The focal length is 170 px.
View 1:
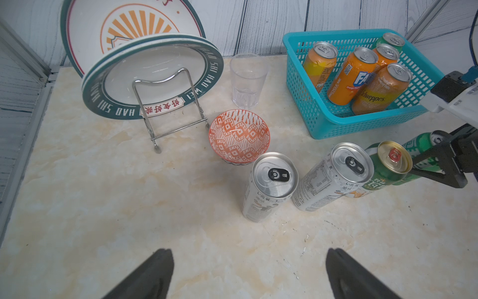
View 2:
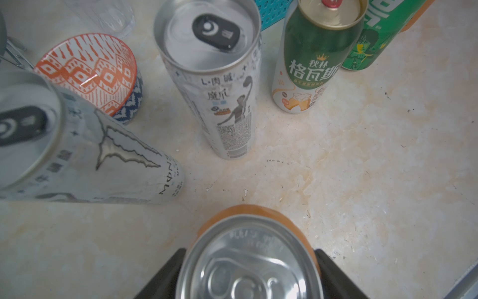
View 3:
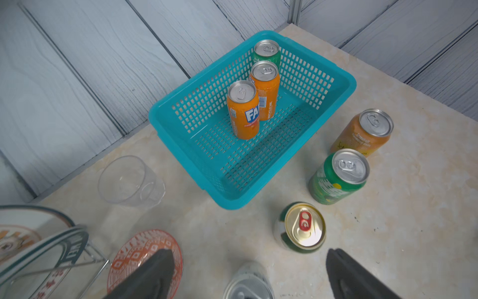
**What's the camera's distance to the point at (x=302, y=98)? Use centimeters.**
41.7 cm

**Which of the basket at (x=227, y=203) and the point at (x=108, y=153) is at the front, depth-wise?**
the basket at (x=227, y=203)

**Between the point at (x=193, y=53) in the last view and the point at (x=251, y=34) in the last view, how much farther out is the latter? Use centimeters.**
9.1 cm

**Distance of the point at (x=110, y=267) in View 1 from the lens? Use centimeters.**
24.8 cm

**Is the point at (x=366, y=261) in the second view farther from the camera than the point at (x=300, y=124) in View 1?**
nope

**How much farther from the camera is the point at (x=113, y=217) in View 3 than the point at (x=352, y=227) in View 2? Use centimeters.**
14.9 cm

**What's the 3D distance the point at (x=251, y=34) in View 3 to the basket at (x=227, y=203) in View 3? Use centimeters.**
51.4 cm

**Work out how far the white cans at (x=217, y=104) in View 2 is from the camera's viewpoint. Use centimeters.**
9.7 cm

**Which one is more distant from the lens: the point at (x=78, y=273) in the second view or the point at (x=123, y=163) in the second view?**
the point at (x=78, y=273) in the second view

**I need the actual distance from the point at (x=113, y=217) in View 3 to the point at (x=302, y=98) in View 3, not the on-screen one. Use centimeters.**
49.1 cm

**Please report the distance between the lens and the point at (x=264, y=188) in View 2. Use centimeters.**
20.3 cm

